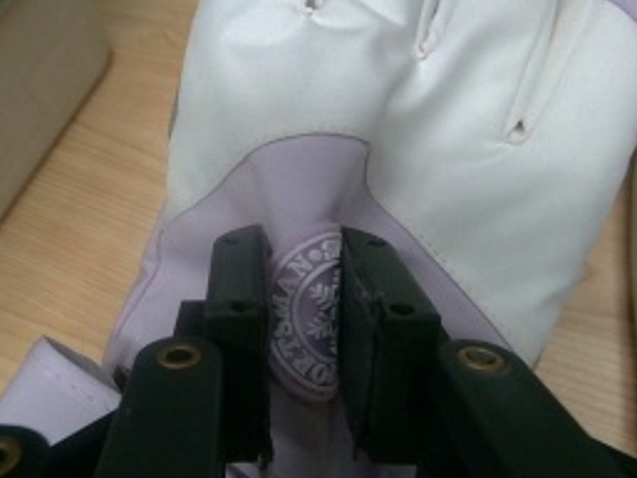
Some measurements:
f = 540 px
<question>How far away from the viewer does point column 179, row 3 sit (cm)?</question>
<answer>29 cm</answer>
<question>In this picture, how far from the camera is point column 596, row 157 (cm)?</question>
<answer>12 cm</answer>
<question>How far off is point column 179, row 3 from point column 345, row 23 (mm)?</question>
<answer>224 mm</answer>
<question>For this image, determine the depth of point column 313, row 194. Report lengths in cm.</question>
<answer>10 cm</answer>
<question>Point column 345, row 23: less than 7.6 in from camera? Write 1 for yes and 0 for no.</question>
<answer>1</answer>
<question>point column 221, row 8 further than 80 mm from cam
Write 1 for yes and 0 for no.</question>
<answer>1</answer>
